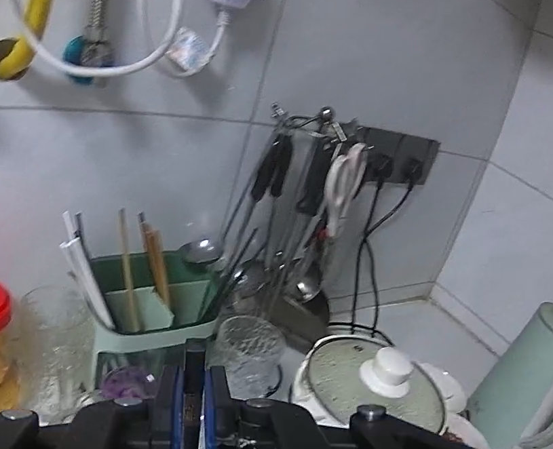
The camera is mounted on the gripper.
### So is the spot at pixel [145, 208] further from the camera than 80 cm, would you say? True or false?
false

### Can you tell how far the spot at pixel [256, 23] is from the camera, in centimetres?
About 57.2 cm.

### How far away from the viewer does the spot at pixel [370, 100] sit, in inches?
Maybe 29.2 in.

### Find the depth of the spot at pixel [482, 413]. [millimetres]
Maybe 734 mm.

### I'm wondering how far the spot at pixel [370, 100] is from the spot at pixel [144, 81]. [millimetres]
Best guess: 355 mm.

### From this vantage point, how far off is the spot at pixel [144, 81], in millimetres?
It's roughly 529 mm from the lens.

